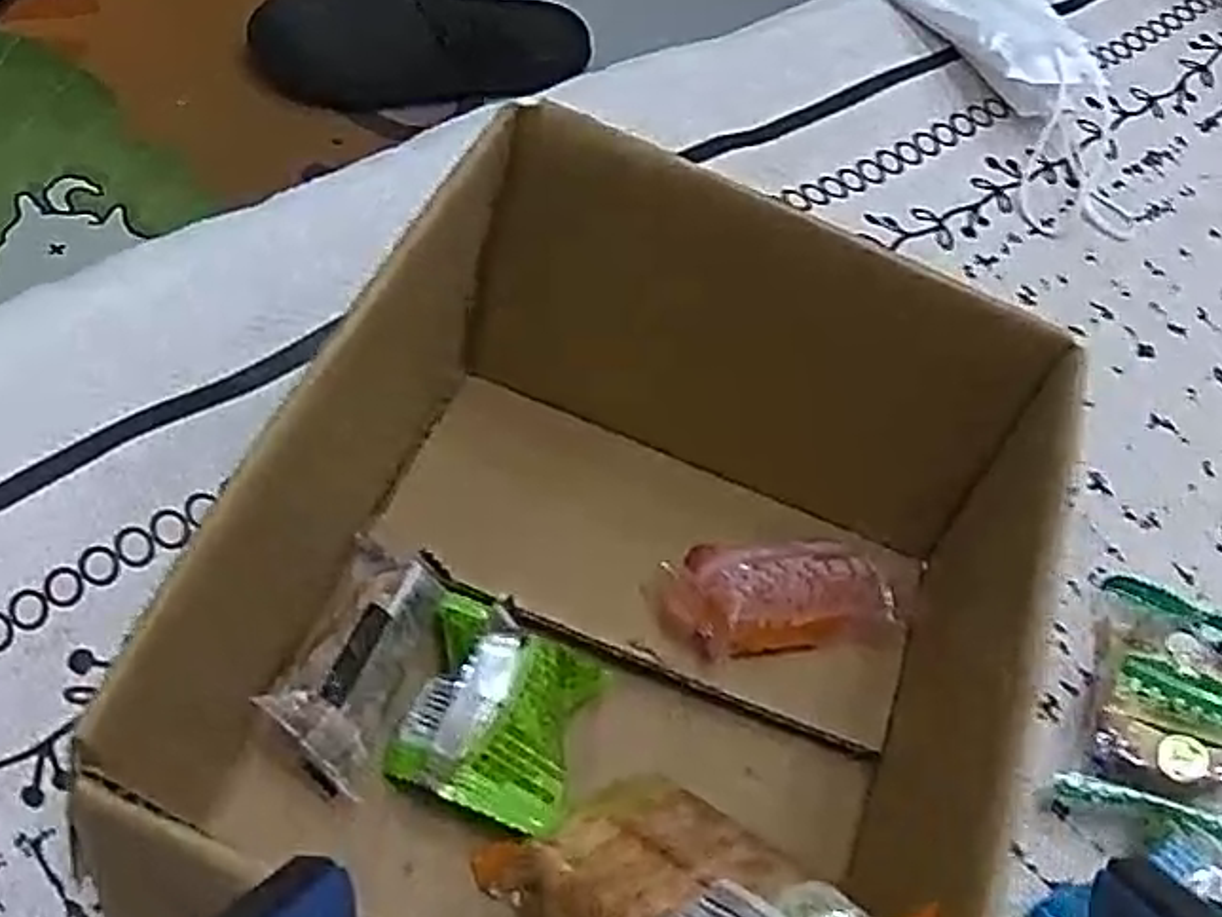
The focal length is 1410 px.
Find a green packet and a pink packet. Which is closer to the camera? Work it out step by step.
Green packet: at (482, 707), depth ≈ 29.9 cm
Pink packet: at (782, 591), depth ≈ 34.3 cm
Comparison: 29.9 < 34.3
Closer: green packet
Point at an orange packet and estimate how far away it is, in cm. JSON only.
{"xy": [708, 912], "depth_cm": 24.6}
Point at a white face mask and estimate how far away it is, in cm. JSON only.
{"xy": [1000, 27], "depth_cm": 49.7}
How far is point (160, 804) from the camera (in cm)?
25.3
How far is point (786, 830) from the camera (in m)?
0.33
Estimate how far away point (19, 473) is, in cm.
32.5
